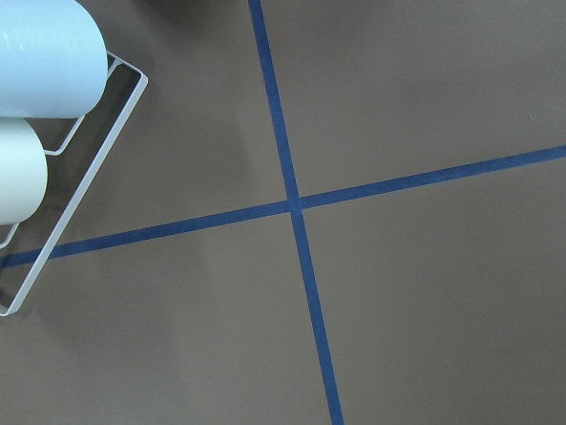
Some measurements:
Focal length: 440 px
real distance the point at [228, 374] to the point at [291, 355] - 5 cm
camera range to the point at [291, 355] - 37 cm
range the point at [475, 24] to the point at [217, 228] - 27 cm
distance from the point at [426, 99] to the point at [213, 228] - 21 cm
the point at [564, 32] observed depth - 37 cm
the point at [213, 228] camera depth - 37 cm
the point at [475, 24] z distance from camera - 37 cm
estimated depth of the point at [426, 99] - 37 cm
